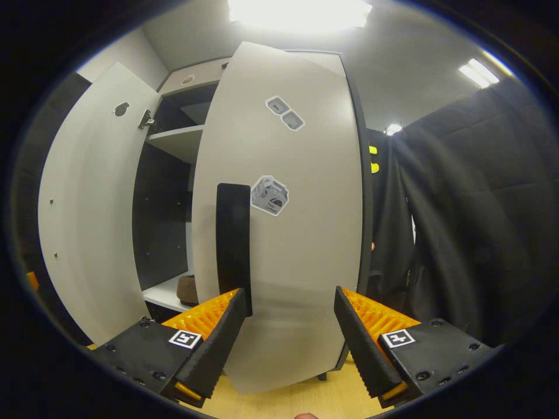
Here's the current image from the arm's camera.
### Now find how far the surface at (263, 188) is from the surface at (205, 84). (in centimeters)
40.4 centimeters

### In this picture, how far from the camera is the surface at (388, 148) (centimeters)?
115.4 centimeters

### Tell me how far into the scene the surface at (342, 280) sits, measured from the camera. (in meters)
0.285 meters

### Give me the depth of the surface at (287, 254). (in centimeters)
28.7 centimeters

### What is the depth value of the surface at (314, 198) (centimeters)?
29.4 centimeters

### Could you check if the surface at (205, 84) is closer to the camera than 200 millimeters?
no

